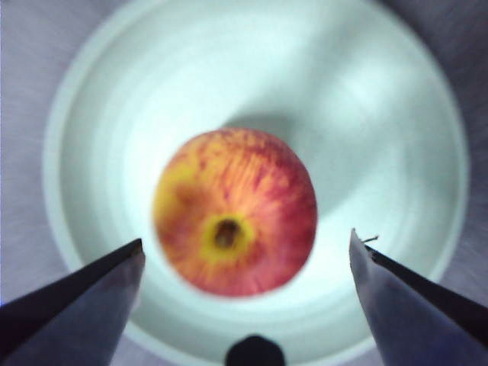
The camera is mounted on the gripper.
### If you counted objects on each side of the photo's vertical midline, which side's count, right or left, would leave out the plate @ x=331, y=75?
Left.

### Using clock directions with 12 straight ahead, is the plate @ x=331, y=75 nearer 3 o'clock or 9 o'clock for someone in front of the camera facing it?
9 o'clock.

